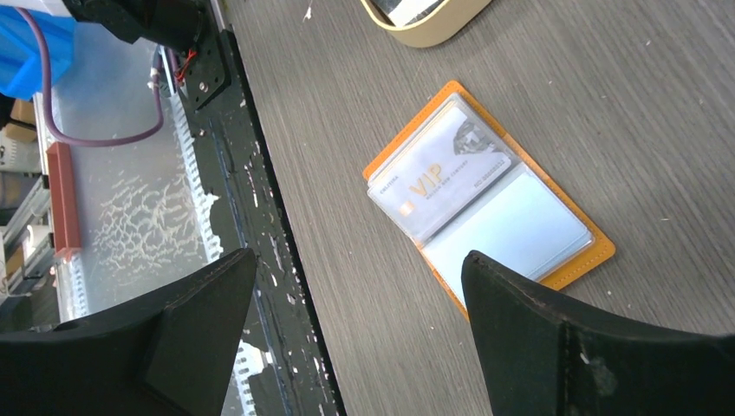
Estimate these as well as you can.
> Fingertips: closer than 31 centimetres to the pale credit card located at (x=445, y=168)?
yes
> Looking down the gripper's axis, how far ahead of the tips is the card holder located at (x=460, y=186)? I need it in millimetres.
The card holder located at (x=460, y=186): 96 millimetres.
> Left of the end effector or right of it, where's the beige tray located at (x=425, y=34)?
That's right.
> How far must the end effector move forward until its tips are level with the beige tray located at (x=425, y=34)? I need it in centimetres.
The beige tray located at (x=425, y=34): 18.4 centimetres.
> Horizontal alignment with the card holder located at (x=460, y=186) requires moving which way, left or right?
It's right for the card holder located at (x=460, y=186).
